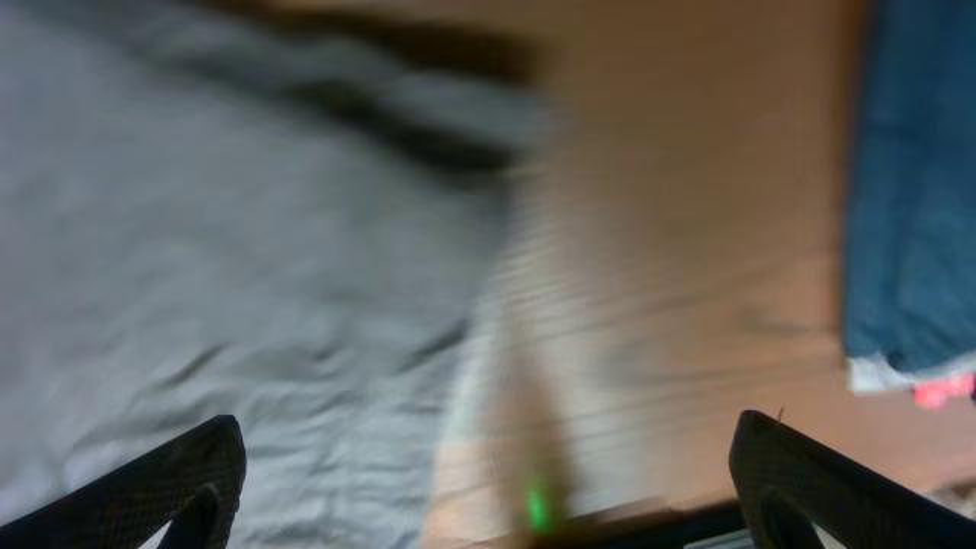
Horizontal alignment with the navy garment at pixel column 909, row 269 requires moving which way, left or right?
right
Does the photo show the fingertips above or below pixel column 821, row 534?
above
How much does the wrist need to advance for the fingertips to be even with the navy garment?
150 mm
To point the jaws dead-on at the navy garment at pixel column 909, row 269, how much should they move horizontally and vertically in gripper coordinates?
209 mm right / 27 mm down
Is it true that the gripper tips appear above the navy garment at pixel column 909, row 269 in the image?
no
